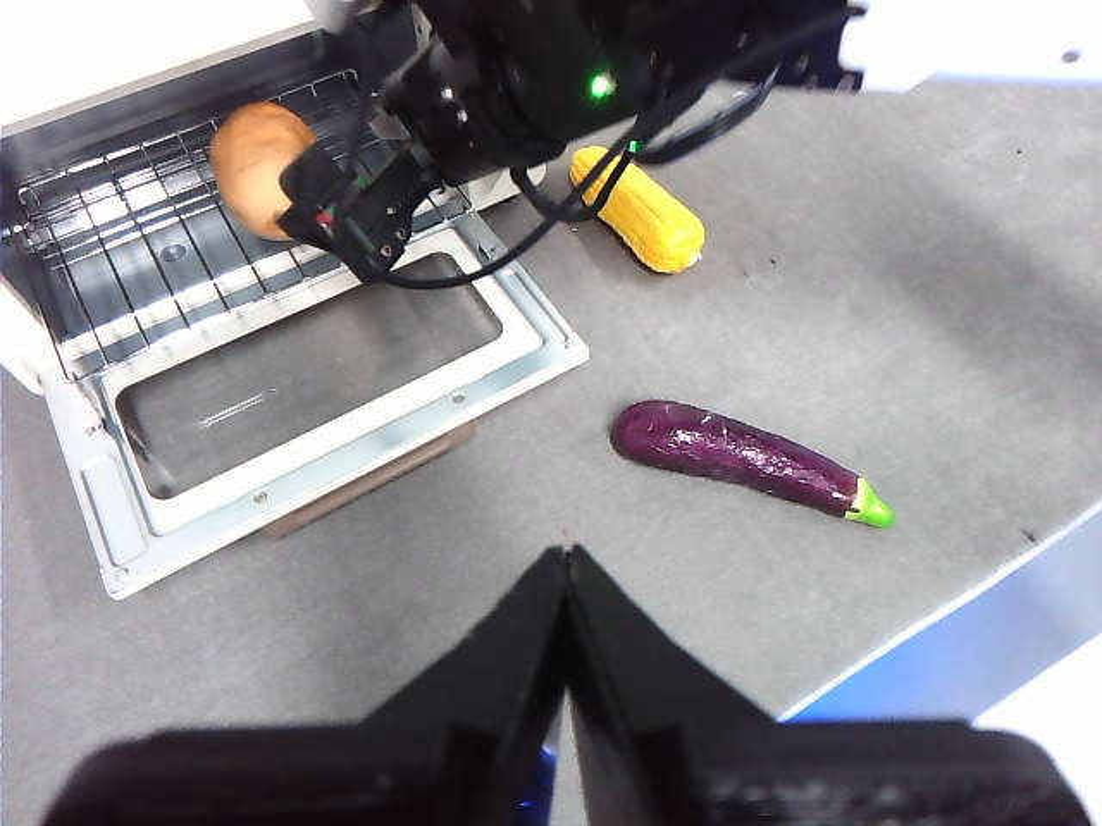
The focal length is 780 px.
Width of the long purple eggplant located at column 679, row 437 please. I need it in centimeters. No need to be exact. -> 3 centimeters.
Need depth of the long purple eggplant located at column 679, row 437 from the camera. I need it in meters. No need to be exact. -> 0.46 meters.
